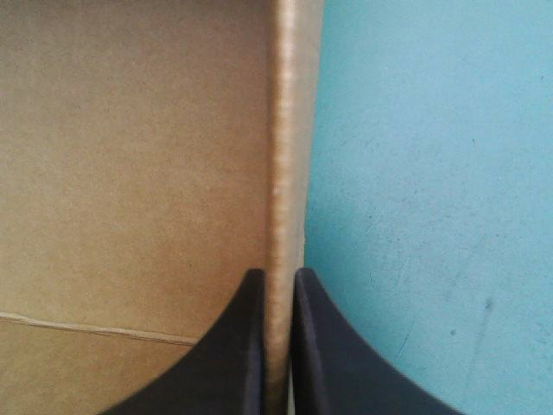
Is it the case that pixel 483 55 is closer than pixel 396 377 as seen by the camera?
No

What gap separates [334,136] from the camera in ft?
1.389

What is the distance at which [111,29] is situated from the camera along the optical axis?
17.8cm

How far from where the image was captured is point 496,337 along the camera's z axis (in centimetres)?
34.9

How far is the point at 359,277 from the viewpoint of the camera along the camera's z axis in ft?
1.254

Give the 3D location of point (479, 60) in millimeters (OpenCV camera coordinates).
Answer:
(197, -123, 416)

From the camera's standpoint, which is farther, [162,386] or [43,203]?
[43,203]

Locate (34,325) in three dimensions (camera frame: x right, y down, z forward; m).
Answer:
(-0.119, 0.068, 0.213)

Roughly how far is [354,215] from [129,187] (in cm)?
25.2

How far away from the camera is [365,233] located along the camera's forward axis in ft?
1.287

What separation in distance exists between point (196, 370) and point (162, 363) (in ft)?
0.454

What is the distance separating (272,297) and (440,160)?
34.3cm

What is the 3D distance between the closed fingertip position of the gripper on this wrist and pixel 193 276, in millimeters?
83

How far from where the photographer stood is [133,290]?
20.0 centimetres

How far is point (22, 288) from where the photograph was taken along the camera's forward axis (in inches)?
8.25

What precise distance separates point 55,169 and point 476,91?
0.371 metres

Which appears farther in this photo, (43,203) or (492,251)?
(492,251)

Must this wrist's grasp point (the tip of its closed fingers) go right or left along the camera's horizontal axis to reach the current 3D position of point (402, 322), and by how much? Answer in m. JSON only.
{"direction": "right", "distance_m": 0.107}

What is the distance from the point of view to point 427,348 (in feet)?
1.169

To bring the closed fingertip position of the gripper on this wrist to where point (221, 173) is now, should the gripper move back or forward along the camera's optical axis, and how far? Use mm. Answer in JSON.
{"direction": "forward", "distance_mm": 62}

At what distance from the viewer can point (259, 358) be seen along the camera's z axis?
0.080m

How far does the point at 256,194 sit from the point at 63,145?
0.088 m

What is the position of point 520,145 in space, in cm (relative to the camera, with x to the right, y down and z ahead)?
(22.0, -3.7, 38.7)

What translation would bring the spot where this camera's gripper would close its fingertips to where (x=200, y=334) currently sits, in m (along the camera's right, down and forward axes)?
(-0.036, 0.037, 0.079)

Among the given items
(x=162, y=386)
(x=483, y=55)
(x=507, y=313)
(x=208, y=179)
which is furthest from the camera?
(x=483, y=55)

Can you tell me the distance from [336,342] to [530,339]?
13.31 inches

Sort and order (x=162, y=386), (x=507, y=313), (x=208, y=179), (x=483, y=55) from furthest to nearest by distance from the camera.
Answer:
1. (x=483, y=55)
2. (x=507, y=313)
3. (x=208, y=179)
4. (x=162, y=386)
